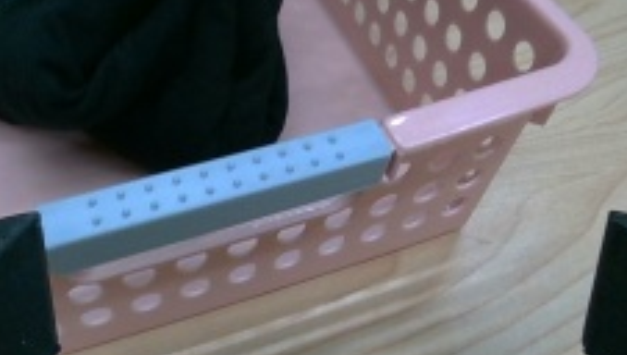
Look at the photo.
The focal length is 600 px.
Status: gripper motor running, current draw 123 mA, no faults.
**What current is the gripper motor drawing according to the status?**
The gripper motor is drawing 123 mA.

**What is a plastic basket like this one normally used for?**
Holding or carrying things

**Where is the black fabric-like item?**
Inside the pink basket

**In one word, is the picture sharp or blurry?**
Blurry

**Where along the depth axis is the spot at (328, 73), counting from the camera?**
27.4 centimeters

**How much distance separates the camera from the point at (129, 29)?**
18.1 centimeters

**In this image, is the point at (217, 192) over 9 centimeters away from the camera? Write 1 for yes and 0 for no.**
1

